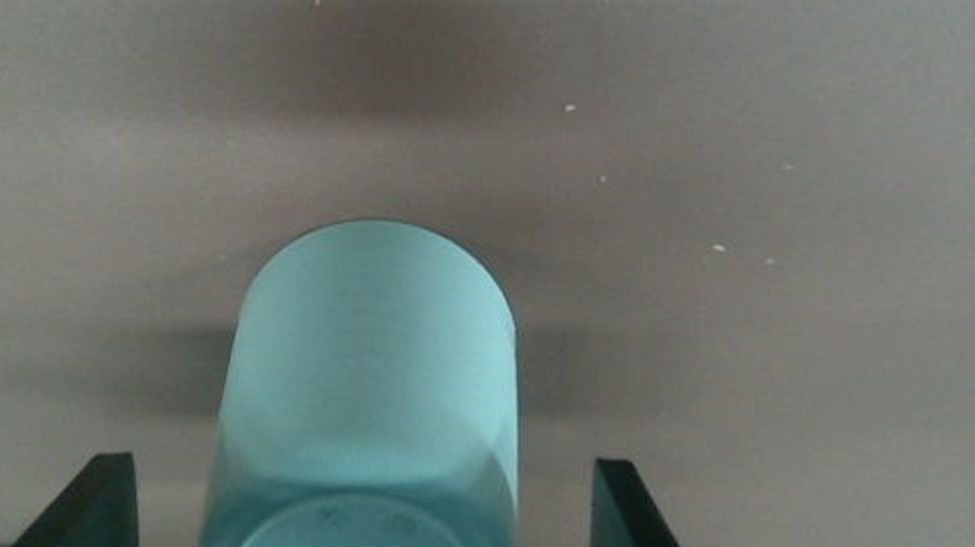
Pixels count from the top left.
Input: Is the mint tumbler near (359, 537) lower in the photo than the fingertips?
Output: Yes.
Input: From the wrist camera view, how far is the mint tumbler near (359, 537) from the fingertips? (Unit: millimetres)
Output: 40 millimetres.
